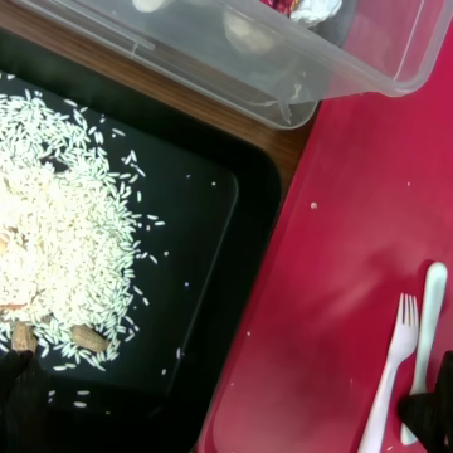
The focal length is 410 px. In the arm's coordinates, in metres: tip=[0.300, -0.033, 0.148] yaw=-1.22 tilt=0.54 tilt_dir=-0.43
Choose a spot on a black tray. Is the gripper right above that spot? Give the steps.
Black tray: pixel (209, 188)
Where the gripper would land: (136, 264)
Offset right in the image ≈ 0.044 m
Offset up in the image ≈ 0.046 m
Image right, in the arm's axes = (cos(yaw), sin(yaw)) = (cos(-1.22), sin(-1.22)) = (0.344, -0.939)
Image up, in the arm's axes = (-sin(yaw), cos(yaw)) = (0.939, 0.344)
Move = offset right × image right + offset up × image up = 0.044 × (0.344, -0.939) + 0.046 × (0.939, 0.344) = (0.058, -0.025) m
Goal = tip + move = (0.300, -0.033) + (0.058, -0.025) = (0.358, -0.058) m
Length of the move = √(0.058² + (-0.025)²) = 0.063 m
Lined up (within 0.02 m)? 0.063 ≥ 0.02, so no
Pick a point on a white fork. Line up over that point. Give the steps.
White fork: pixel (405, 334)
Where the gripper would land: (136, 264)
Offset right in the image ≈ 0.211 m
Offset up in the image ≈ -0.069 m
Image right, in the arm's axes = (cos(yaw), sin(yaw)) = (cos(-1.22), sin(-1.22)) = (0.344, -0.939)
Image up, in the arm's axes = (-sin(yaw), cos(yaw)) = (0.939, 0.344)
Move = offset right × image right + offset up × image up = 0.211 × (0.344, -0.939) + (-0.069) × (0.939, 0.344) = (0.008, -0.222) m
Goal = tip + move = (0.300, -0.033) + (0.008, -0.222) = (0.308, -0.255) m
Length of the move = √(0.008² + (-0.222)²) = 0.222 m
Lined up already (within 0.02 m)? 0.222 ≥ 0.02, so no
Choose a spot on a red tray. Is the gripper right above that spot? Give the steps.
Red tray: pixel (444, 170)
Where the gripper would land: (136, 264)
Offset right in the image ≈ 0.248 m
Offset up in the image ≈ 0.063 m
Image right, in the arm's axes = (cos(yaw), sin(yaw)) = (cos(-1.22), sin(-1.22)) = (0.344, -0.939)
Image up, in the arm's axes = (-sin(yaw), cos(yaw)) = (0.939, 0.344)
Move = offset right × image right + offset up × image up = 0.248 × (0.344, -0.939) + 0.063 × (0.939, 0.344) = (0.144, -0.211) m
Goal = tip + move = (0.300, -0.033) + (0.144, -0.211) = (0.444, -0.244) m
Length of the move = √(0.144² + (-0.211)²) = 0.255 m
Lined up (within 0.02 m)? 0.255 ≥ 0.02, so no
